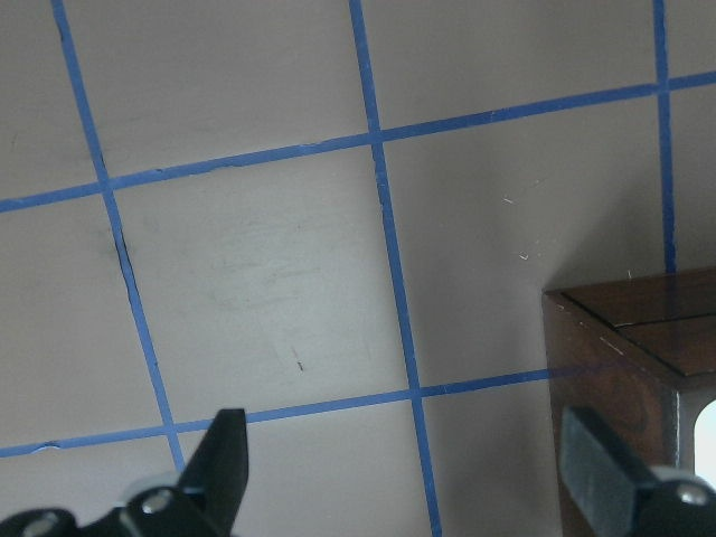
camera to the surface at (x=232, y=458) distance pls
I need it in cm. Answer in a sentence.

In camera coordinates, the surface at (x=232, y=458) has a depth of 12.0 cm.

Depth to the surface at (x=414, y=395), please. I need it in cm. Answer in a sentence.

From where the picture was taken, the surface at (x=414, y=395) is about 48.5 cm away.

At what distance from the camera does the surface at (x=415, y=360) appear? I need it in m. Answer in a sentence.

From where the picture was taken, the surface at (x=415, y=360) is about 0.480 m away.

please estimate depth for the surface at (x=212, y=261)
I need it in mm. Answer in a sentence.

The z-distance from the camera to the surface at (x=212, y=261) is 471 mm.

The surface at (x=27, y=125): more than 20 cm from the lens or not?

yes

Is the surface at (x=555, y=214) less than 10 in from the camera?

no

